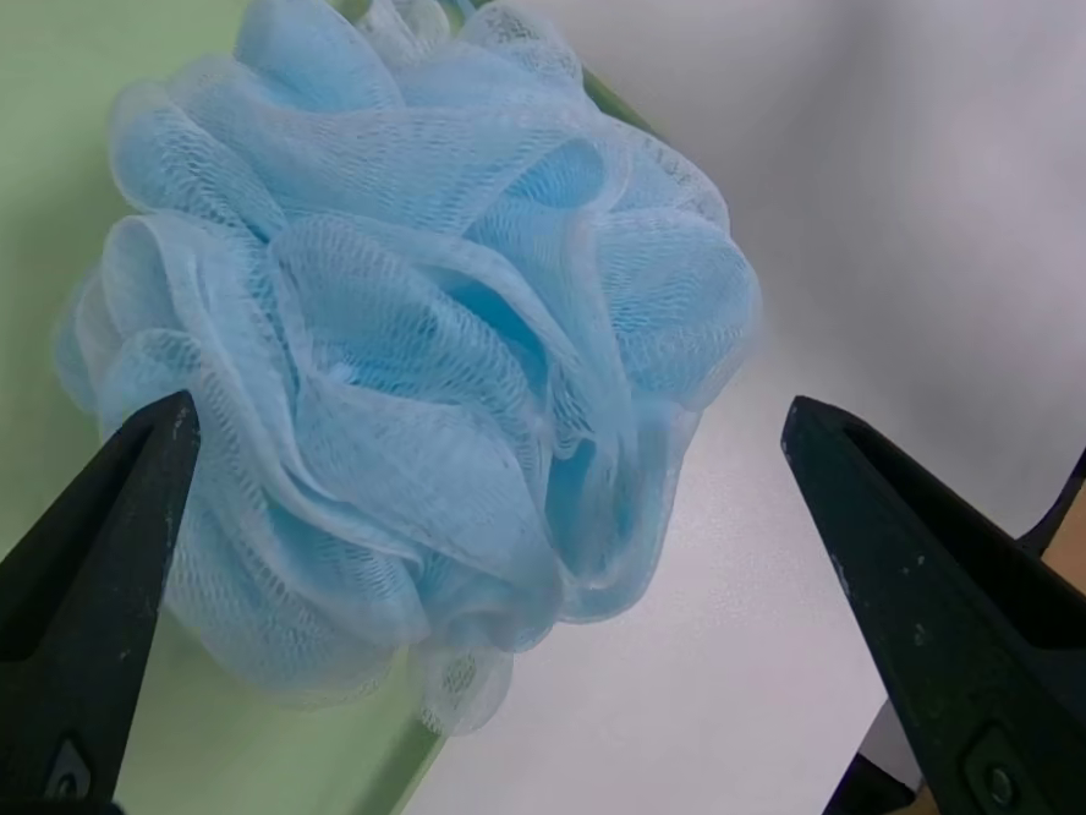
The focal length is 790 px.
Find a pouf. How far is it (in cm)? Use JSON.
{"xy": [412, 367], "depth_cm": 12.2}
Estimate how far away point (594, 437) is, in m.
0.128
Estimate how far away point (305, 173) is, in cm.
12.3
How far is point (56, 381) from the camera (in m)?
0.203
